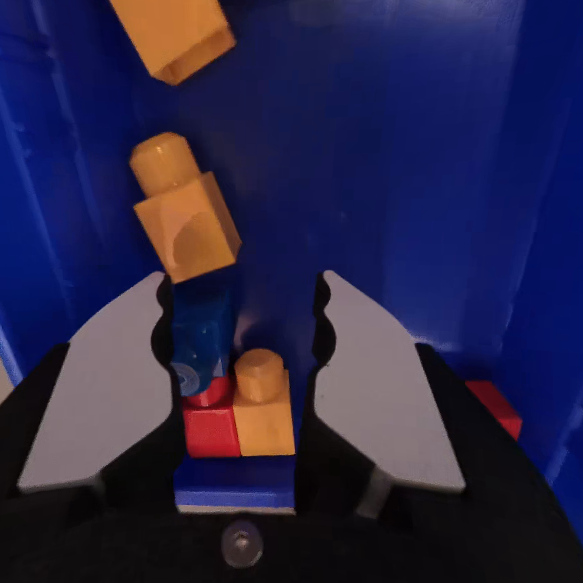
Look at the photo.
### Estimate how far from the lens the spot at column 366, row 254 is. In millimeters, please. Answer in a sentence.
In camera coordinates, the spot at column 366, row 254 has a depth of 186 mm.

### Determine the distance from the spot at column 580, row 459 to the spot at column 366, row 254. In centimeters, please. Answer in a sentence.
A string stretched from the spot at column 580, row 459 to the spot at column 366, row 254 would measure 13 cm.

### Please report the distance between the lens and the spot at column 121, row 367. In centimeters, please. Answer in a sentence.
Seen from the camera, the spot at column 121, row 367 lies at a depth of 8 cm.

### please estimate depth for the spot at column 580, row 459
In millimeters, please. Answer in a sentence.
The spot at column 580, row 459 sits 169 mm from the camera.

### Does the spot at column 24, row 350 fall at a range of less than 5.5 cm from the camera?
Nope.

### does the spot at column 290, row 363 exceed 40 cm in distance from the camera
Nope.

